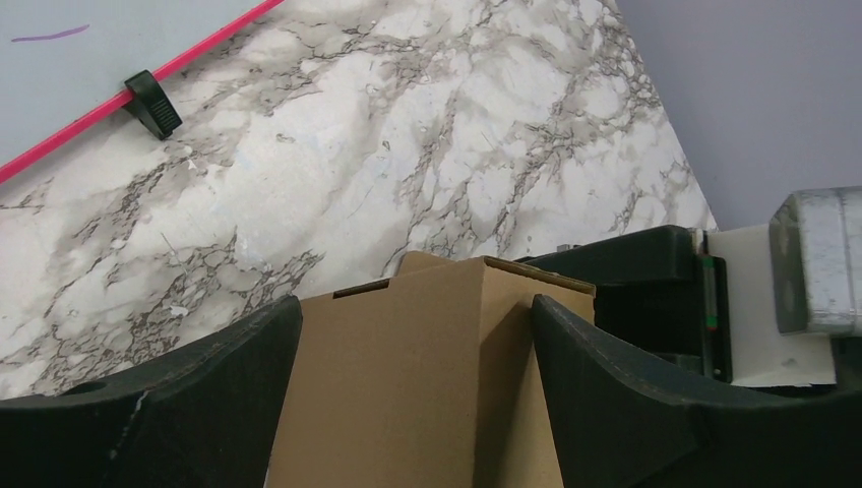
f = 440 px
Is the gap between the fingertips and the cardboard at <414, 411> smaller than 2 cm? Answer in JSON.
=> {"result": false}
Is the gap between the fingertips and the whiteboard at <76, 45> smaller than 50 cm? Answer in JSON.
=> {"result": true}
